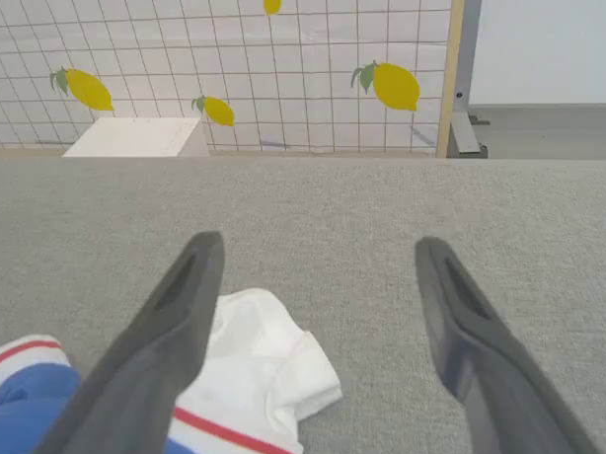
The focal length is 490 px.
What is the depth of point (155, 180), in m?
0.38
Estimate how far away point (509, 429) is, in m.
0.07
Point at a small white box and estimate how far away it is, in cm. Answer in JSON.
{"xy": [124, 137], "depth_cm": 86.7}
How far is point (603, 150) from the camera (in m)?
0.92
